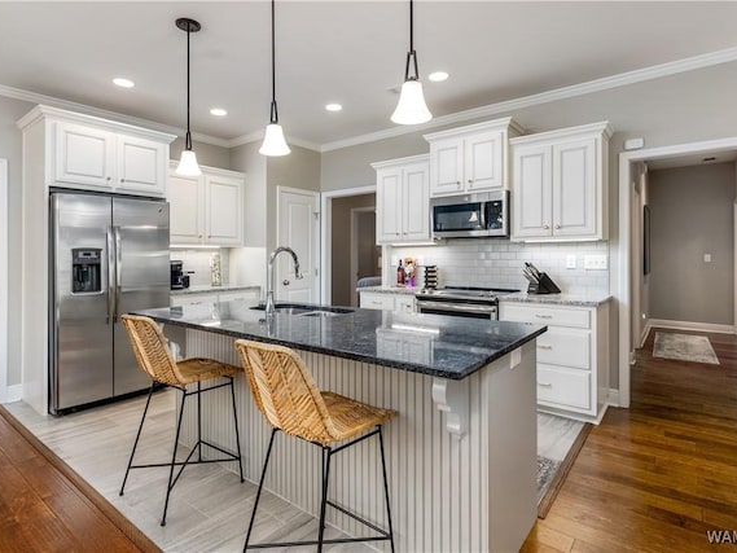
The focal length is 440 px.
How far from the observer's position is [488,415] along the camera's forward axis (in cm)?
162

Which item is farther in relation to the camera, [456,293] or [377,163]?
[377,163]

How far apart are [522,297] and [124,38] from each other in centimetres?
350

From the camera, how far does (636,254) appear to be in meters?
5.00

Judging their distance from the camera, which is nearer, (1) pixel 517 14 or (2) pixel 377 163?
(1) pixel 517 14

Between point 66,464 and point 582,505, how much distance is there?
9.76 ft

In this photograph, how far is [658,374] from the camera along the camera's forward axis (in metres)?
4.76

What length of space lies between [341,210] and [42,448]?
5.61 meters

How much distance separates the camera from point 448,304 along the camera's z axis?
3937 millimetres

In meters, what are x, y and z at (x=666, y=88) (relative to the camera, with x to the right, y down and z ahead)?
(2.34, -1.48, 3.57)

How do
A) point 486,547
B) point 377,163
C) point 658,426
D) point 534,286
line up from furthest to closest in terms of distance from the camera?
point 377,163 → point 534,286 → point 658,426 → point 486,547

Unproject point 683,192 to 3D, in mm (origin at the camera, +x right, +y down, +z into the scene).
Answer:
(5136, -1376, 7446)

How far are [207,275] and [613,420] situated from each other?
4423 mm

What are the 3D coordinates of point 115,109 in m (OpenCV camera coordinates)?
(-2.48, -1.64, 4.28)

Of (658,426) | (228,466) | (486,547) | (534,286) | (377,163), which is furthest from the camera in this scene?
(377,163)

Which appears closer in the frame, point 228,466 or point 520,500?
point 520,500

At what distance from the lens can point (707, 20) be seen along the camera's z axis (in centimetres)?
287

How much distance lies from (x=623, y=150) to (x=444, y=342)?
2.98 meters

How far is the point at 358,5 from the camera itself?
8.65 feet

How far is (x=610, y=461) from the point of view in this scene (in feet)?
9.07

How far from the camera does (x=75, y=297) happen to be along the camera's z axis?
11.7 ft

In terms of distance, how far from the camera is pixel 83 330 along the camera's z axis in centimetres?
361

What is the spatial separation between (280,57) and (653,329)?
23.7 feet
